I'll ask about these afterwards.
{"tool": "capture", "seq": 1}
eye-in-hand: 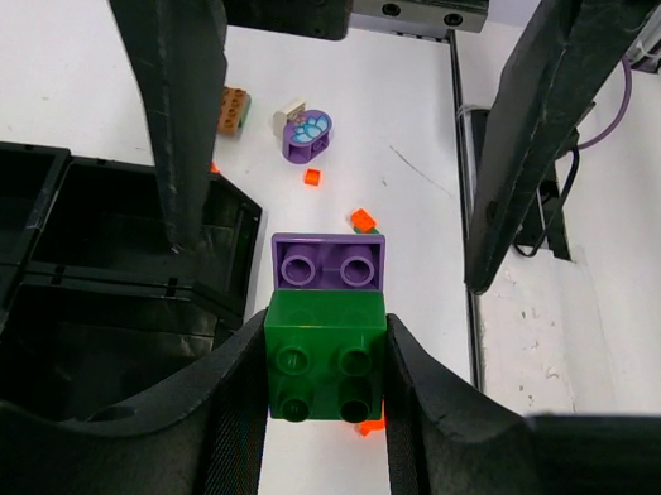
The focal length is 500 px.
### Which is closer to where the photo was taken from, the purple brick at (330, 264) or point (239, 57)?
The purple brick at (330, 264)

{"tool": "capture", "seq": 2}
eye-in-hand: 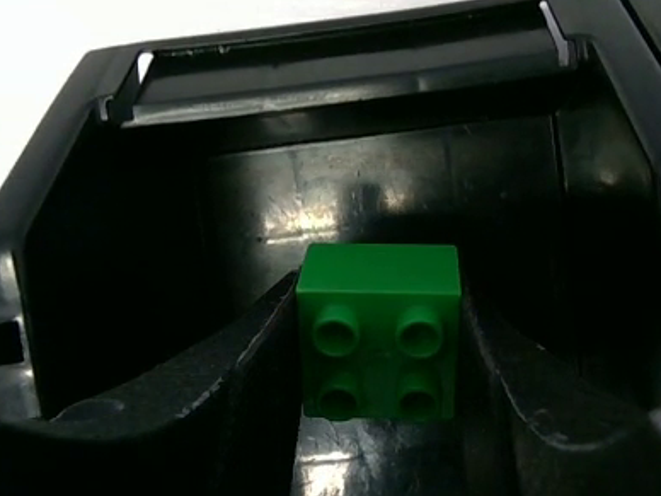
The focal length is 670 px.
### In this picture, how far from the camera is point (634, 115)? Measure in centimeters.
10.3 centimetres

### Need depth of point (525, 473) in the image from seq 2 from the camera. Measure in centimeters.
5.5 centimetres

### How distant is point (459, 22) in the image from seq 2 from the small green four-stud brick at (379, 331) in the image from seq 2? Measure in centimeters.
6.7 centimetres

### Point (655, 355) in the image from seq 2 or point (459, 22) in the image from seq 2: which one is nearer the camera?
Point (655, 355) in the image from seq 2

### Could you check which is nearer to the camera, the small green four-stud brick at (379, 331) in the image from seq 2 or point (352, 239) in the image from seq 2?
The small green four-stud brick at (379, 331) in the image from seq 2

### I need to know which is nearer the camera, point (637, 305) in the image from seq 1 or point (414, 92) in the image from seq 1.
Point (637, 305) in the image from seq 1

